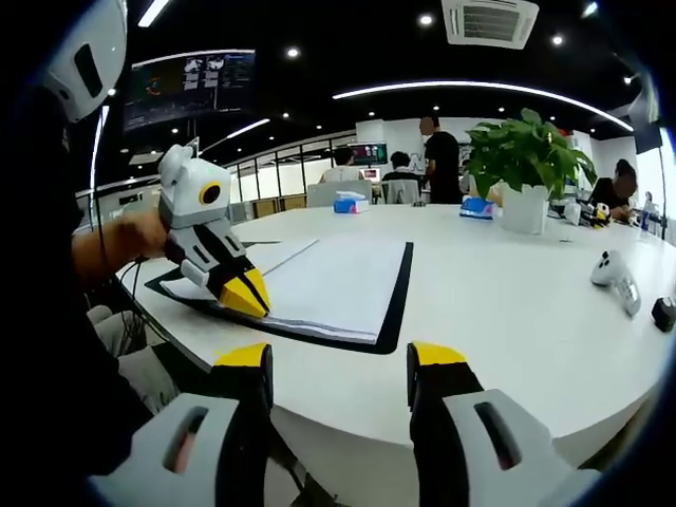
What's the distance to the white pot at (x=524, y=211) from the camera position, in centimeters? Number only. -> 40.6
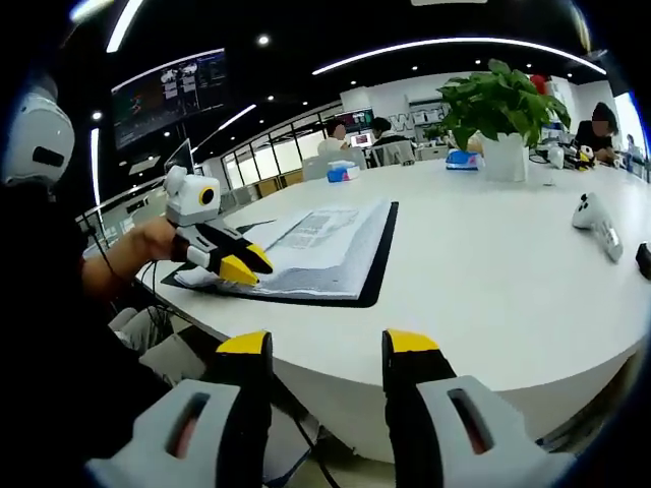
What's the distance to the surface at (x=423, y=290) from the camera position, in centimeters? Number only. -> 17.3
